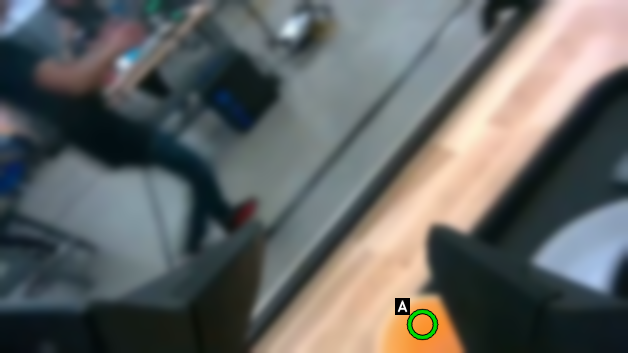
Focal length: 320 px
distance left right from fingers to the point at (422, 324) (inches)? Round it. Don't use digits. right by three inches
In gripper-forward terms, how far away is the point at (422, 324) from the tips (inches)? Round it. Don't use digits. five inches
